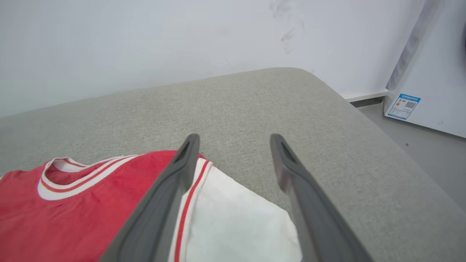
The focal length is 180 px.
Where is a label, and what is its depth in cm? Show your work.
Location: (406, 102)
Edges: (397, 117), (410, 96)
Apparent span = sqrt((410 - 397)**2 + (117 - 96)**2) = 25 px
True span ~ 10.3 cm
Distance = focal length * true span / apparent span = 180 * 10.3 / 25 = 74.2 cm
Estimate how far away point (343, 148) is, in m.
0.24
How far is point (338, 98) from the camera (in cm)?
34.2
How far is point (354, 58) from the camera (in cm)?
68.3
